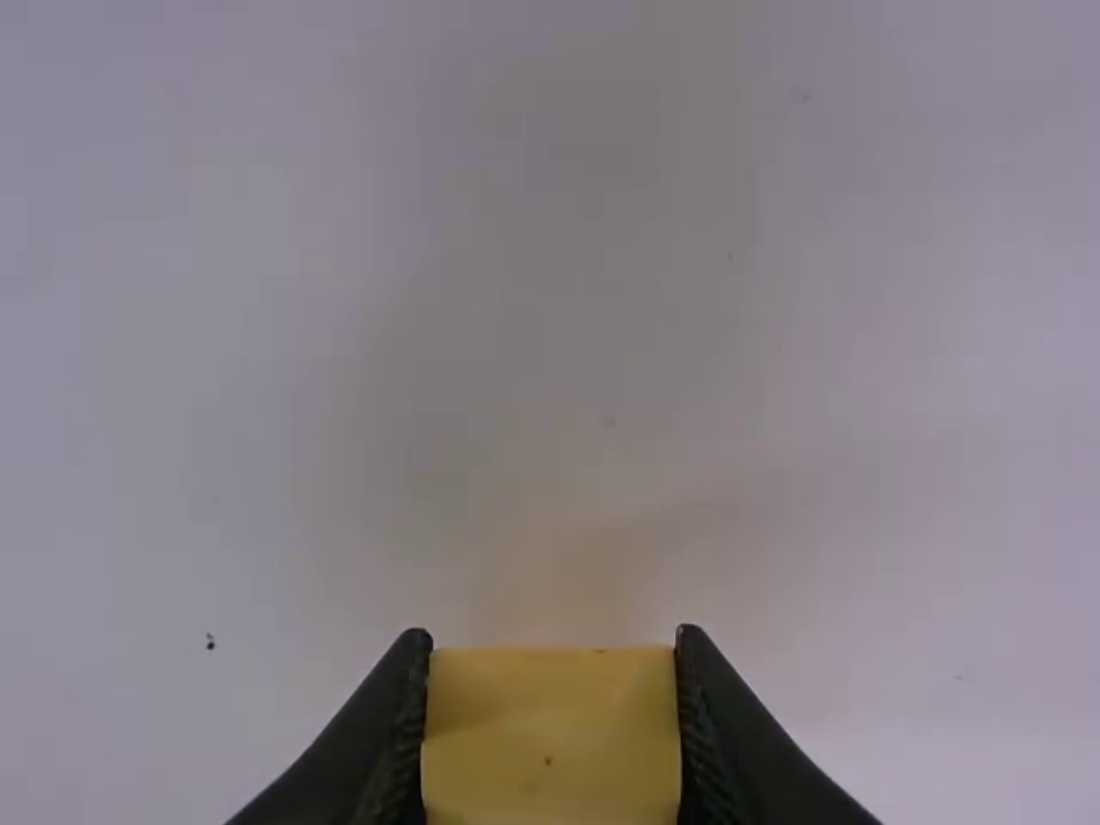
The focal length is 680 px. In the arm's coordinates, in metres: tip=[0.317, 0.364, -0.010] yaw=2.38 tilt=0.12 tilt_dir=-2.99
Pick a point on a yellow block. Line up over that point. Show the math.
Yellow block: pixel (550, 739)
Spot straight below the gripper: (556, 667)
Error right in the image ≈ -0.002 m
Error up in the image ≈ 0.001 m
Image right, in the arm's axes = (cos(yaw), sin(yaw)) = (cos(2.38), sin(2.38)) = (-0.724, 0.690)
Image up, in the arm's axes = (-sin(yaw), cos(yaw)) = (-0.690, -0.724)
Move = error right × image right + error up × image up = -0.002 × (-0.724, 0.690) + 0.001 × (-0.690, -0.724) = (0.001, -0.002) m
New position = tip + move = (0.317, 0.364) + (0.001, -0.002) = (0.318, 0.362) m
Distance to move = √(0.001² + (-0.002)²) = 0.002 m
Lined up already (within 0.02 m)? 0.002 < 0.02, so yes
